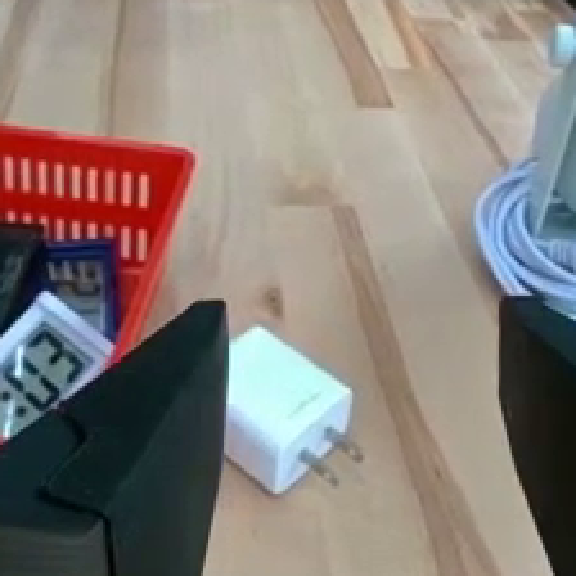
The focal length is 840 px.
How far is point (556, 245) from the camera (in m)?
0.36
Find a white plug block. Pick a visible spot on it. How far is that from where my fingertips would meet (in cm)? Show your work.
Where the fingertips would meet: at (383, 343), depth: about 10.9 cm
White plug block: at (286, 397), depth: about 28.1 cm
Forward = object depth - fingertip depth = 28.1 - 10.9 = 17.2 cm
Right of the fingertips: about -1.6 cm
Down from the fingertips: about 4.7 cm
Distance = sqrt(forward^2 + right^2 + down^2) = sqrt(17.2^2 + (-1.6)^2 + 4.7^2) = 17.9 cm
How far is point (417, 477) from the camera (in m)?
0.29
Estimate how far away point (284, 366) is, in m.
0.29
